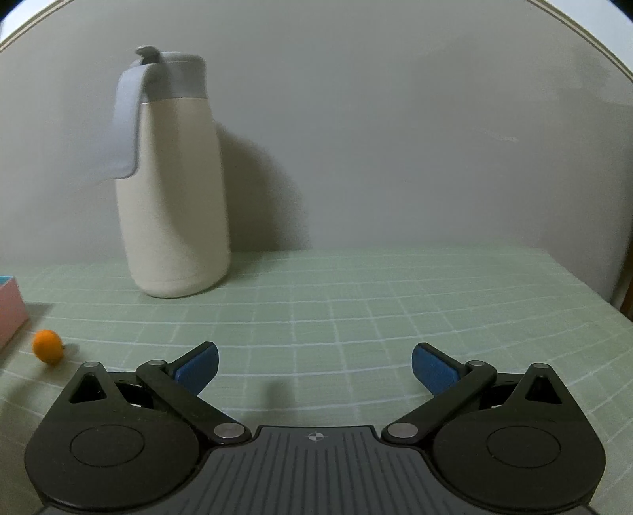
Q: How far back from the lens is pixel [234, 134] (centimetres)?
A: 37.7 centimetres
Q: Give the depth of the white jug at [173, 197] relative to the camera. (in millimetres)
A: 258 millimetres
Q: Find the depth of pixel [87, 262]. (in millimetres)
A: 437 millimetres
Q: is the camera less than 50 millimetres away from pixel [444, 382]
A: no
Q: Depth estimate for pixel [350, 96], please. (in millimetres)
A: 363 millimetres
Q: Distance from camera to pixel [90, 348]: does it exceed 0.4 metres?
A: no
